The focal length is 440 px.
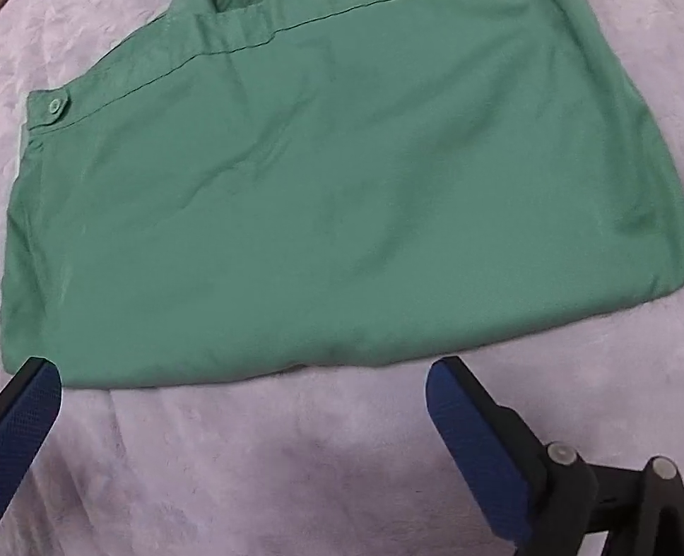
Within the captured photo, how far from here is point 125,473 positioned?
0.26m

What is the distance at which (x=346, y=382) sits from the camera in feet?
0.78

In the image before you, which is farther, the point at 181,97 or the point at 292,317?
the point at 181,97

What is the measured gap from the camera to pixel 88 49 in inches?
14.10

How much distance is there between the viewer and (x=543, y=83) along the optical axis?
0.767 feet

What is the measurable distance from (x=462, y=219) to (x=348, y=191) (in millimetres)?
69

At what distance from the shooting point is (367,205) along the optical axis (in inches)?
9.84

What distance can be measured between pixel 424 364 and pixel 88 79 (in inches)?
14.56

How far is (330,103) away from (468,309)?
0.15 m

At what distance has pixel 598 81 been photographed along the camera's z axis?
0.727ft

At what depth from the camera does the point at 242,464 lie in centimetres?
24.0

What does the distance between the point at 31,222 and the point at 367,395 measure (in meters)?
0.33

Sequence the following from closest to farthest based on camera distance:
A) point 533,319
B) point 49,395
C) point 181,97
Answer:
point 49,395, point 533,319, point 181,97

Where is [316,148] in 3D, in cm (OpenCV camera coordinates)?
(-1.4, -7.9, 26.1)

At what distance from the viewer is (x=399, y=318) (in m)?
0.24

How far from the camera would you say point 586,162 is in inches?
8.85

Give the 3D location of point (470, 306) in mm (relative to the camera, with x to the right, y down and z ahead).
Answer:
(72, 17, 235)

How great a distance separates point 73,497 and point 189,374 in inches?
6.60

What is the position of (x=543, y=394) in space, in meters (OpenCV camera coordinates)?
(0.112, 0.064, 0.214)

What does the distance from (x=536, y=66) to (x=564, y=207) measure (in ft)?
0.30

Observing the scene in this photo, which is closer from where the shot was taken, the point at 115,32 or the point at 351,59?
the point at 351,59

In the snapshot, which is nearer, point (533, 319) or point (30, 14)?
point (533, 319)

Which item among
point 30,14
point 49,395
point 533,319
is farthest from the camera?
point 30,14
